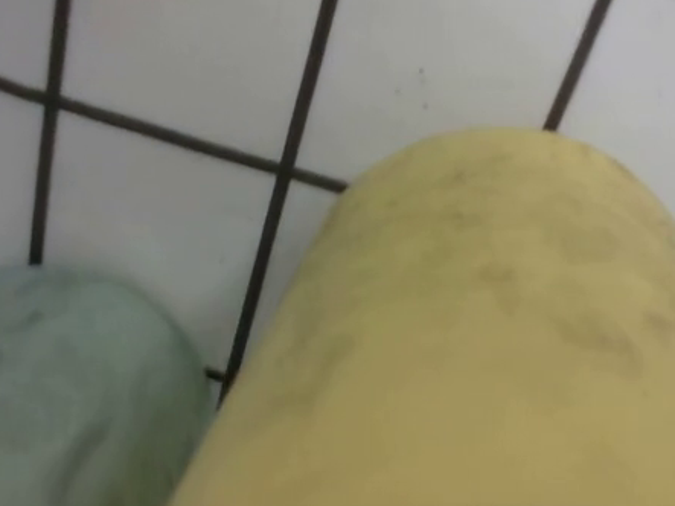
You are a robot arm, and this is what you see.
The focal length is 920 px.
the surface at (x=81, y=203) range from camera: 17 cm.
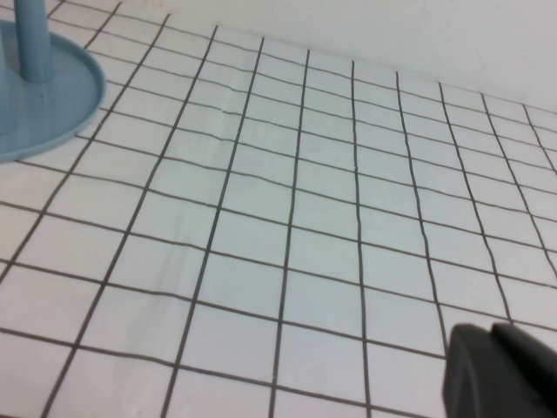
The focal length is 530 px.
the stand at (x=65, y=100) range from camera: 38 cm.
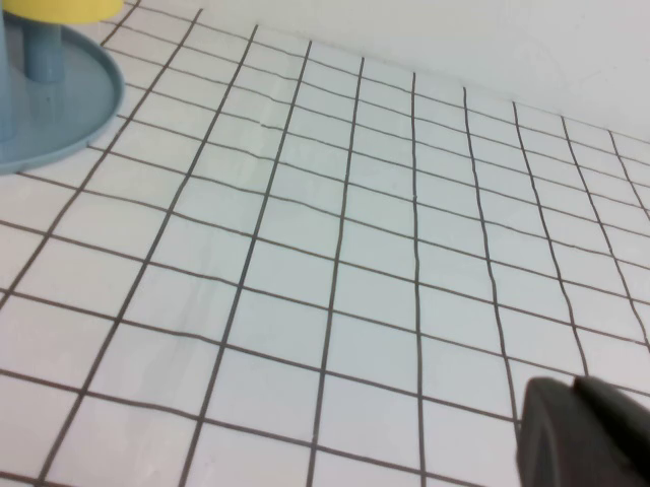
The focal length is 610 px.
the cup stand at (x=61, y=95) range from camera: 38 cm.
